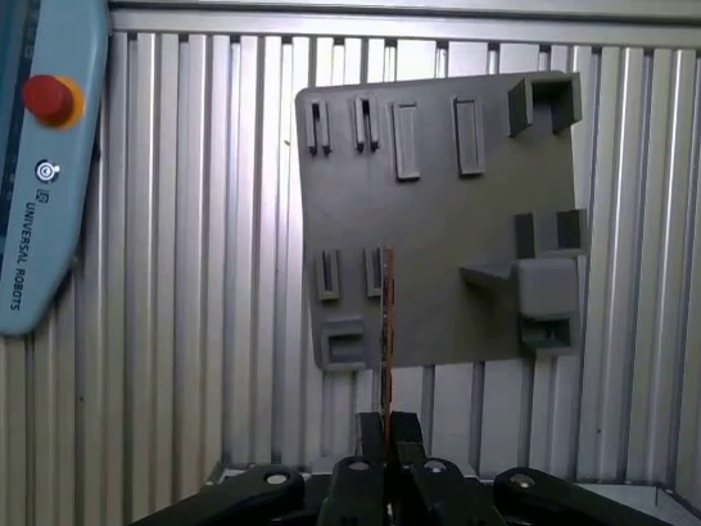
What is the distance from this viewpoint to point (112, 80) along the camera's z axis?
0.387 m

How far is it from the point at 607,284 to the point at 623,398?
0.092 metres

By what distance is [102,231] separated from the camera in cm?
39.2

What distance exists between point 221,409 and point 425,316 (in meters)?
0.176

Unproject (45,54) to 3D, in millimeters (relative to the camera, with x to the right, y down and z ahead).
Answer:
(-215, -147, 355)

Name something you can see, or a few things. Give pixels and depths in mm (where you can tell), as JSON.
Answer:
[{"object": "stick", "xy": [388, 309]}, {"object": "plate", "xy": [446, 309], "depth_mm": 390}]

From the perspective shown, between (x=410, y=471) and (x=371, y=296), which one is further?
(x=371, y=296)

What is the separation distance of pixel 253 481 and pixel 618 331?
0.372 m

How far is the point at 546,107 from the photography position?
384 mm

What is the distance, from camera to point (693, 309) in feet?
1.304

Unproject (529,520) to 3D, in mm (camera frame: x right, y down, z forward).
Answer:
(39, 57, 110)

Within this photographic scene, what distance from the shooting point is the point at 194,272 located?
1.289 ft

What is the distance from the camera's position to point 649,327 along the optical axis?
15.67 inches

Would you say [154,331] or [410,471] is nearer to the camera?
[410,471]

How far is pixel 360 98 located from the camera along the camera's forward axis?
0.363 metres

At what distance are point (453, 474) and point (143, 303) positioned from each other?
33.4 cm

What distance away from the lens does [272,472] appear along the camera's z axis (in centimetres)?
11.1
